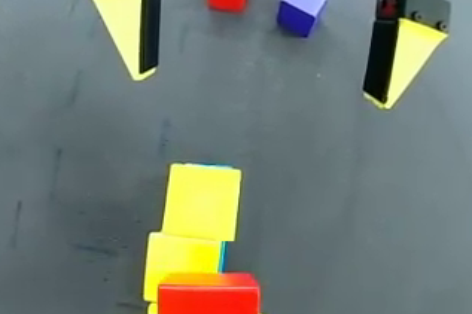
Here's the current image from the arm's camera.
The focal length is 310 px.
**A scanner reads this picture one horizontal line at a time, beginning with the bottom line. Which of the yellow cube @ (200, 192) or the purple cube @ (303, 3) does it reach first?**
the yellow cube

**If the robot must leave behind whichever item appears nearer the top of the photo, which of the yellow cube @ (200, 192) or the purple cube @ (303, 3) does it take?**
the yellow cube

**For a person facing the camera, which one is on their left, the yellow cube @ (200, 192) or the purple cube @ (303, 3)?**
the purple cube

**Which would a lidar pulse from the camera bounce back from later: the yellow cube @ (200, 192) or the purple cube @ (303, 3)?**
the purple cube

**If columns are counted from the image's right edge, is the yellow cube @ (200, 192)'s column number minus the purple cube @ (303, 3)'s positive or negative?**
positive

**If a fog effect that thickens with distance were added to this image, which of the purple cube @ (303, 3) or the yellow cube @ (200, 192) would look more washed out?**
the purple cube

